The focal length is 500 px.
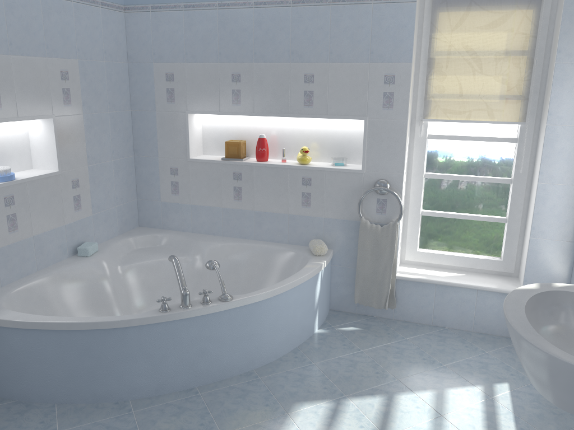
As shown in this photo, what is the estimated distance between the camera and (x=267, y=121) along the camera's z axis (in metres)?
3.52

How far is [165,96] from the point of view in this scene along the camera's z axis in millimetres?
3517

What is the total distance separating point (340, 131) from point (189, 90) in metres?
1.08

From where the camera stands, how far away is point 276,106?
10.7 feet

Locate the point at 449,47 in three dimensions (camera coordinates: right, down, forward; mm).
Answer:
(982, -1016, 3009)

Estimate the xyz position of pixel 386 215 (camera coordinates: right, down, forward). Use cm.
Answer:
(64, 0, 321)

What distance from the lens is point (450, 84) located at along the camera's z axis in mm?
3056

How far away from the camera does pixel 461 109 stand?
10.1 ft

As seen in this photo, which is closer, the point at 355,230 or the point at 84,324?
the point at 84,324

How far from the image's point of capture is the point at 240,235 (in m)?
3.59

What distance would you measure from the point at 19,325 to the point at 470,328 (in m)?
2.61

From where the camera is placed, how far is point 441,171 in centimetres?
323

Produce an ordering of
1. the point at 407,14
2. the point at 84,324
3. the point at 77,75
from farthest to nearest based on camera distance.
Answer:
the point at 77,75 → the point at 407,14 → the point at 84,324

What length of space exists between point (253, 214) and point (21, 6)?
6.03ft

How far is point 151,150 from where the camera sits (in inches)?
144

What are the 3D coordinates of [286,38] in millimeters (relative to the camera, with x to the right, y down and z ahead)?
(-5, -1118, 3143)

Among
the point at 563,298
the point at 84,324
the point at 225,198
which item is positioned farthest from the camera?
the point at 225,198

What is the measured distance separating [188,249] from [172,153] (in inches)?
27.9

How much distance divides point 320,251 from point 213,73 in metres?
1.39

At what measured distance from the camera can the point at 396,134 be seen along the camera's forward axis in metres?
3.07

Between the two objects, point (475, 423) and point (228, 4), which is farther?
point (228, 4)

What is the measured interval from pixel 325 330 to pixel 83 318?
59.0 inches

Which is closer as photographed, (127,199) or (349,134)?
(349,134)
